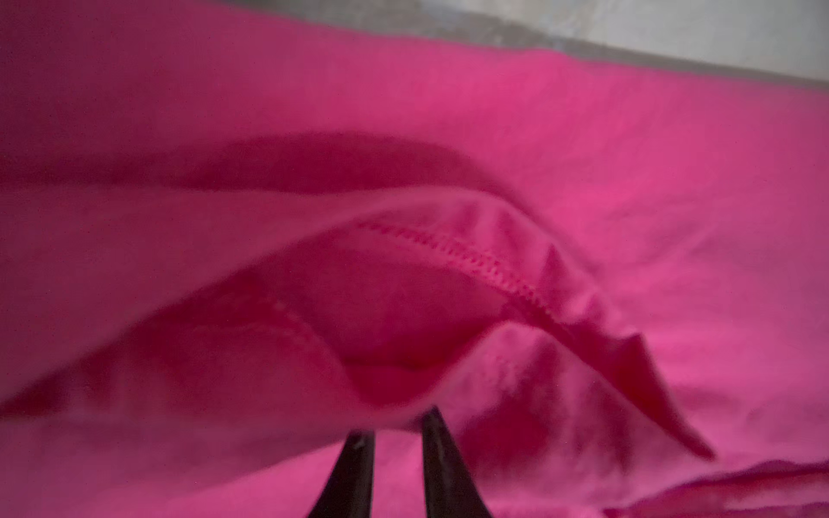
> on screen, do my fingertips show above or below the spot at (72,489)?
above
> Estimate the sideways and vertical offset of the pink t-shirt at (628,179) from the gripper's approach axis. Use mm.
right 73 mm; up 66 mm
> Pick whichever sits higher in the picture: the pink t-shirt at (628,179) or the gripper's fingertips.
the pink t-shirt at (628,179)
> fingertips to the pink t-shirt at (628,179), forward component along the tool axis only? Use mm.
29 mm
